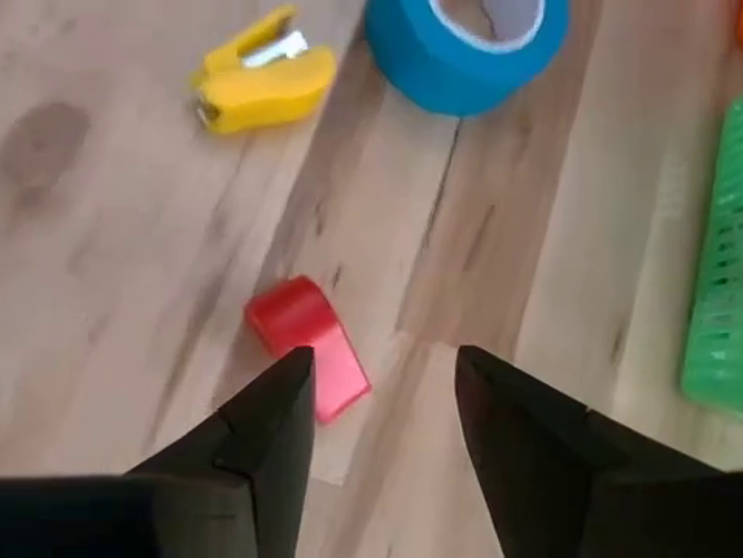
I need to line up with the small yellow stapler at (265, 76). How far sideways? Just about 3.3 centimeters left.
